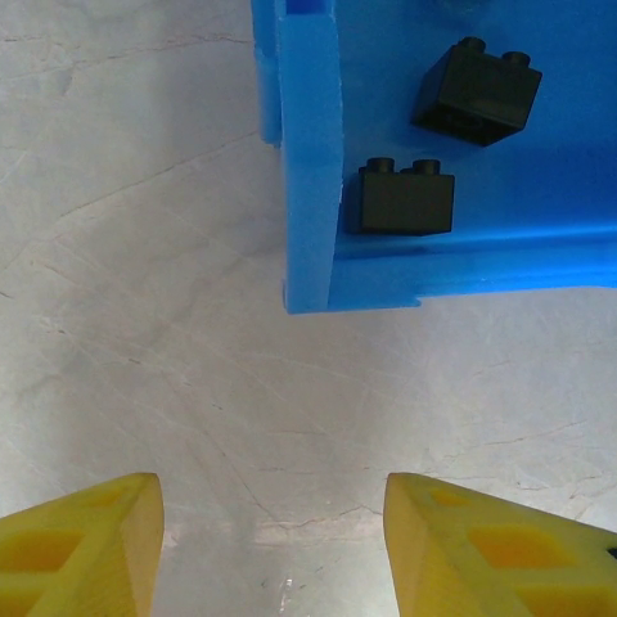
If you covered the right half of this photo with your hand, would most of the black lego cube at (477,95) still be visible? -> No.
Sideways bump of the black lego cube at (477,95) with the gripper: trailing edge is left or right, camera view? -> Left.
